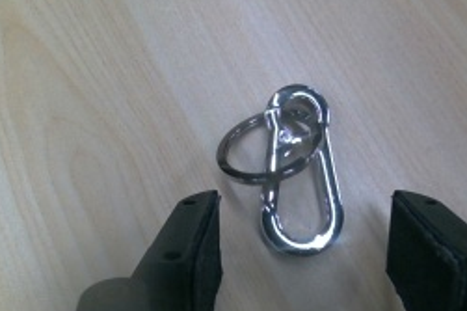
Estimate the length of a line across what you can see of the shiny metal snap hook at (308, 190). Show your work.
True size ≈ 4.3 cm
Opposite edges: (260, 113), (336, 235)
Apparent size = √((336 - 260)² + (235 - 113)²) = 144 px
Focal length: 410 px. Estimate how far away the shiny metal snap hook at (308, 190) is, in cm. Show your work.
Distance = focal length × true size / apparent size = 410 × 4.3 / 144 = 12.2 cm
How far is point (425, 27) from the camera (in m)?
0.13
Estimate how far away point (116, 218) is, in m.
0.12
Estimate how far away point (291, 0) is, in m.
0.13
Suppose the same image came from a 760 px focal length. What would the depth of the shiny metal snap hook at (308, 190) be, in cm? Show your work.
Distance = focal length × true size / apparent size = 760 × 4.3 / 144 = 22.7 cm
